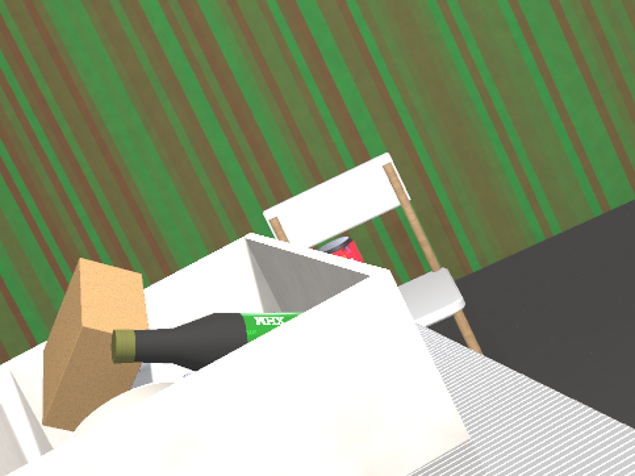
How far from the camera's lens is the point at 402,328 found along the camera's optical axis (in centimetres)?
90.9

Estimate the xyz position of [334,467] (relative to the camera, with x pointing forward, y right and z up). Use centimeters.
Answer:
(90.0, 1.5, -20.0)

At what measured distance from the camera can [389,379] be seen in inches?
35.78

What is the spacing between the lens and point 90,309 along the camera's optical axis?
3.561 ft

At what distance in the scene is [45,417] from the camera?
43.43 inches

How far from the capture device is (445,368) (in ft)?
3.68

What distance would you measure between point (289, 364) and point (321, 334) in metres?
0.04

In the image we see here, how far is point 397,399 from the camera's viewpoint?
912 mm

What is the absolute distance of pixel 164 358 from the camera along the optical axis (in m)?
0.92

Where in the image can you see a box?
[88,343]

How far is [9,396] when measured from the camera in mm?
1253

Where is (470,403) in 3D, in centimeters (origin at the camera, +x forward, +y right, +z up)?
(100.6, 14.6, -15.9)
